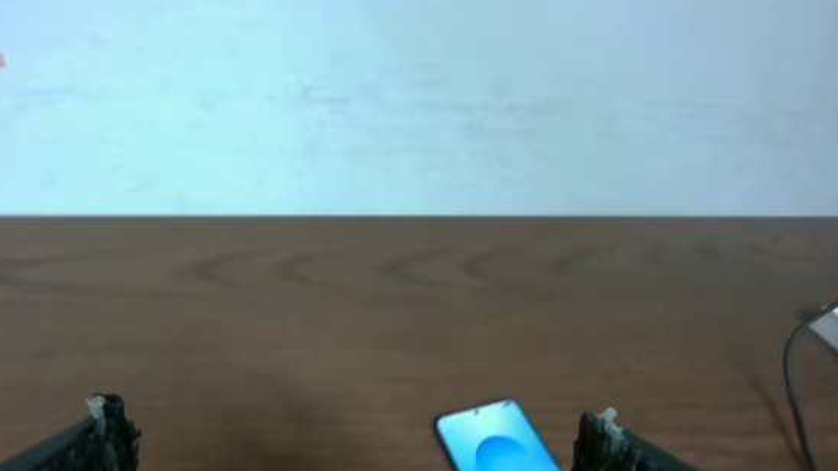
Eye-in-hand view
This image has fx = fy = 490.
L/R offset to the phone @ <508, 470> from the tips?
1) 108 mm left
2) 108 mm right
2) 108 mm right
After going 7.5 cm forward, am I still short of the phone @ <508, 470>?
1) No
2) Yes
2) Yes
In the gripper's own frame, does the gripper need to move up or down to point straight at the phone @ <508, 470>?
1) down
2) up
1) down
